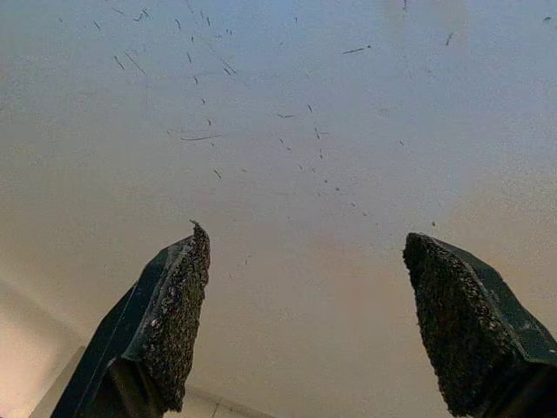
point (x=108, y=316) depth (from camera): 7.7 centimeters
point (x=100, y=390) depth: 6.4 centimeters
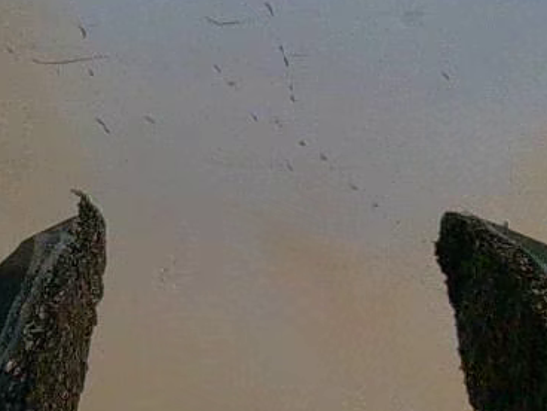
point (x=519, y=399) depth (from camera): 9.0 centimeters
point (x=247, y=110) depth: 17.1 centimeters
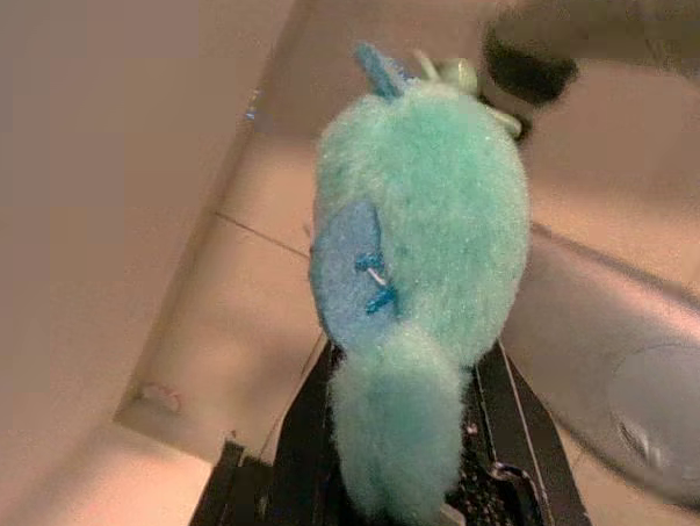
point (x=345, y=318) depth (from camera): 6.7 centimeters
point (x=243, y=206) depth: 78.9 centimeters
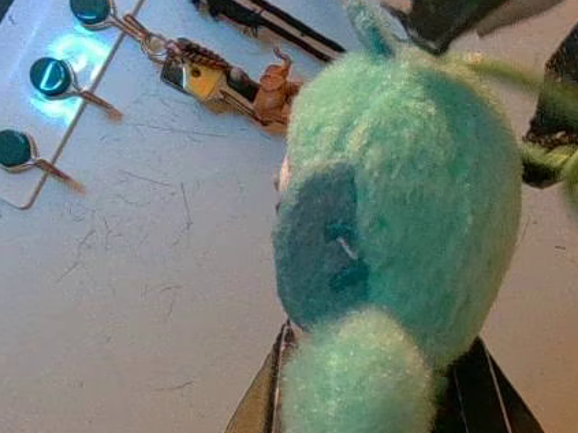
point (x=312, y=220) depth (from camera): 7.0 centimeters
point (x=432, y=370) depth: 7.0 centimeters
